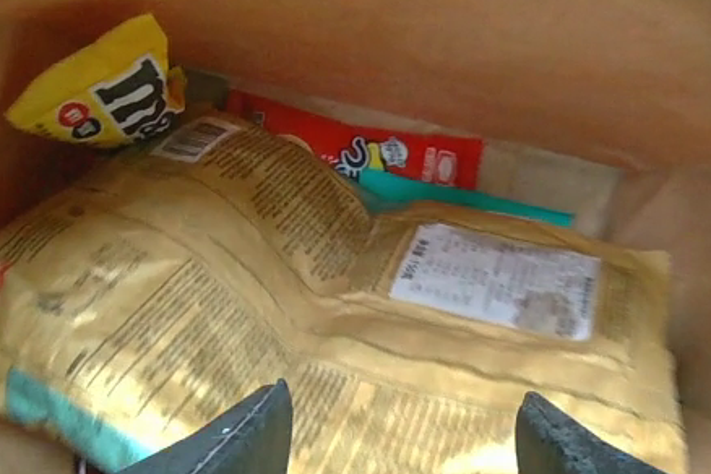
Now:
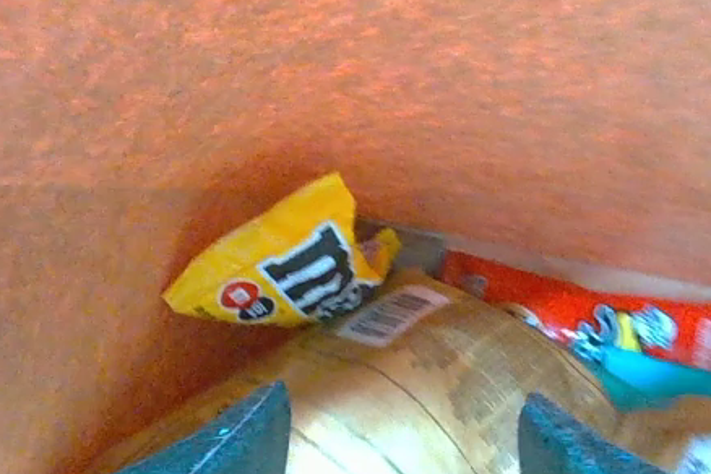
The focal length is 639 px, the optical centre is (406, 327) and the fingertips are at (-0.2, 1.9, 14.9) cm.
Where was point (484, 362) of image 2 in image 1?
[271, 175]
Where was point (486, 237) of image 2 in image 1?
[263, 81]
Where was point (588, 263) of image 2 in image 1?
[344, 104]
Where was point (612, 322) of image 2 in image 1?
[365, 149]
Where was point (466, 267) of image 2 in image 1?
[248, 103]
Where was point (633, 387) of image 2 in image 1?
[380, 195]
